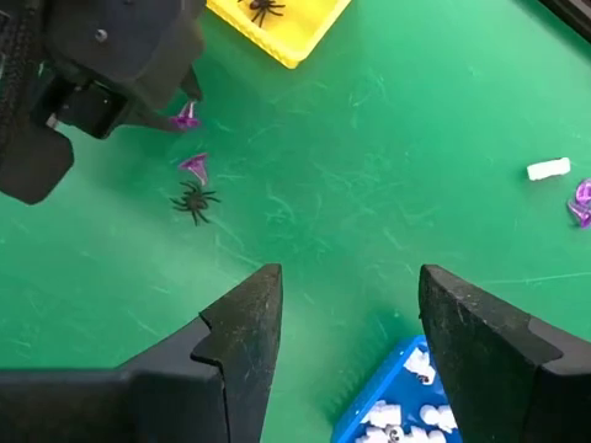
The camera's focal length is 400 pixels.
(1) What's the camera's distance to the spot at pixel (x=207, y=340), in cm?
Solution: approximately 6.7 centimeters
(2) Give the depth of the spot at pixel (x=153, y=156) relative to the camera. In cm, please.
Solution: approximately 30.4 centimeters
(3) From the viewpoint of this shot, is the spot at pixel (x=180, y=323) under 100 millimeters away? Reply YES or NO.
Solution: NO
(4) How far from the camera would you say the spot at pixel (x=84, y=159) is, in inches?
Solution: approximately 12.0 inches
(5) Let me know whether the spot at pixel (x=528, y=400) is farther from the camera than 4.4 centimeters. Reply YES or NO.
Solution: YES
